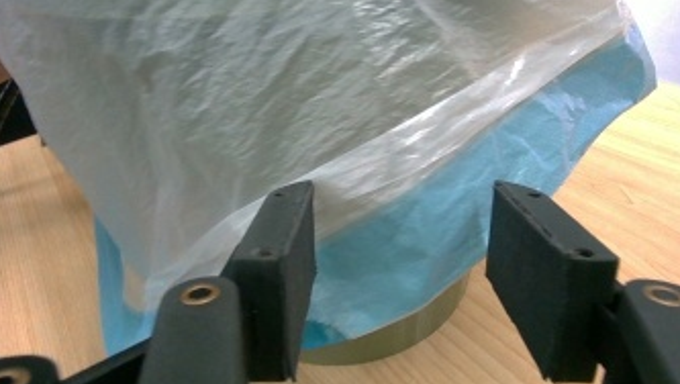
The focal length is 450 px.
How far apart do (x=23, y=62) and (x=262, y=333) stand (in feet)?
0.493

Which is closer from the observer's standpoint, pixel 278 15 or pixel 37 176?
pixel 278 15

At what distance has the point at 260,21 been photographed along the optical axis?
132 mm

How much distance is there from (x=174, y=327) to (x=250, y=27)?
0.097 metres

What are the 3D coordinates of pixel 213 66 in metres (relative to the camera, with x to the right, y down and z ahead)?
(-0.038, -0.038, 0.136)

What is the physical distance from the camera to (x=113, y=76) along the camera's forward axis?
0.148m

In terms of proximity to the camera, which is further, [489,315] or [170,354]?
[489,315]

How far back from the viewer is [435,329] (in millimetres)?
245

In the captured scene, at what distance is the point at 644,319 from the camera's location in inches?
2.29

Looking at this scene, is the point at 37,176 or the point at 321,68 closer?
the point at 321,68

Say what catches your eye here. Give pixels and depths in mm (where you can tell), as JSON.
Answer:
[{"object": "blue bag", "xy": [444, 231]}, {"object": "white bag", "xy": [290, 70], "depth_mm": 133}]

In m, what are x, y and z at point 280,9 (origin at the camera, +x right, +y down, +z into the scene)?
(-0.017, -0.053, 0.130)

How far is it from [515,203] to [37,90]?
170 mm

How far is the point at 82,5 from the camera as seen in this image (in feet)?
0.442

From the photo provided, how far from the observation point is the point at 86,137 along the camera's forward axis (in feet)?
0.555

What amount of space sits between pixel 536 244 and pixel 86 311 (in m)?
0.292

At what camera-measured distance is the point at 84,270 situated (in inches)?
12.42

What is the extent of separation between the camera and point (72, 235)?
34.8cm
